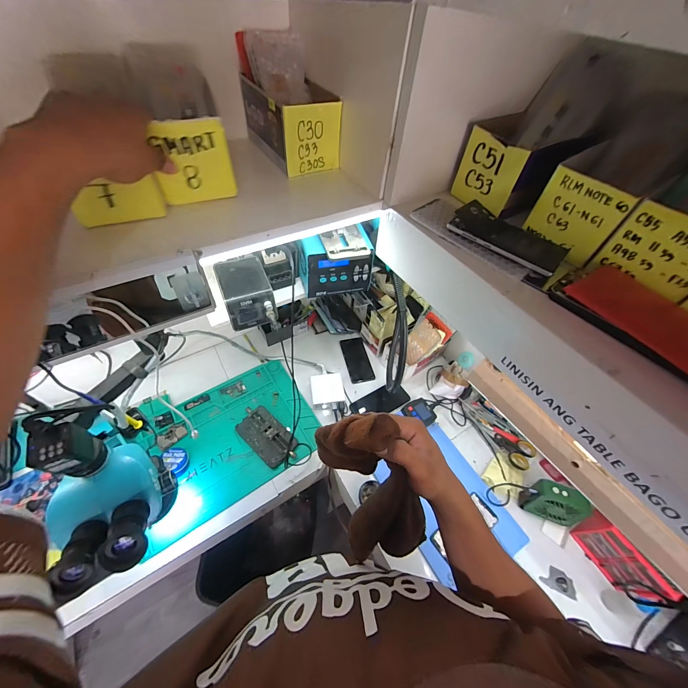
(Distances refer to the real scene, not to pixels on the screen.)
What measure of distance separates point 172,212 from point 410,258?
1.121 ft

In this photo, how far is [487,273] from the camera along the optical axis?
354 mm

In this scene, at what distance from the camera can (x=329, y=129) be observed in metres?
0.450

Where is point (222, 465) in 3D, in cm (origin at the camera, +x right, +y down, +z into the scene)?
(-29.1, 29.0, 69.9)

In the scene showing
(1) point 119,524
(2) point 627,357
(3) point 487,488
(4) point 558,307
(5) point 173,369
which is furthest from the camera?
(5) point 173,369

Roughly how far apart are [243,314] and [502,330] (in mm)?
440

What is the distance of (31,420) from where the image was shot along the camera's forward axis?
32.9cm

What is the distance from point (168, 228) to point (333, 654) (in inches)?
18.63

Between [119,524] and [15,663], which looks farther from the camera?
[119,524]

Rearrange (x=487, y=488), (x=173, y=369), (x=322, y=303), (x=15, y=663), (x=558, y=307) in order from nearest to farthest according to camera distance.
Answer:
(x=15, y=663)
(x=558, y=307)
(x=487, y=488)
(x=173, y=369)
(x=322, y=303)

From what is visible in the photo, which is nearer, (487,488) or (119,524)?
(119,524)

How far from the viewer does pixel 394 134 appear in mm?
379

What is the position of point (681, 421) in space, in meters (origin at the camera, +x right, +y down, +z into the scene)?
(0.283, 0.065, 0.245)

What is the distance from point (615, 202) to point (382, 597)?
1.486 feet

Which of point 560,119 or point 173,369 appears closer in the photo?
point 560,119

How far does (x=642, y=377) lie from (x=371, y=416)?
254 millimetres

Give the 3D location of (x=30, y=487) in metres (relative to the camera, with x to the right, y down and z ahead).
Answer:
(-0.687, 0.314, 0.640)

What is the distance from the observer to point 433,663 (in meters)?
0.187

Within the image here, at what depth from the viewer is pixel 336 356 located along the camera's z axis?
903 millimetres

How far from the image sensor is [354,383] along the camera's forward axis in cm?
85.7

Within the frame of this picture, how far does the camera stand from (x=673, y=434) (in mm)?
247

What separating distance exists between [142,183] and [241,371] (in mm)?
587

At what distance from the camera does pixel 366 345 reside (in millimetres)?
921
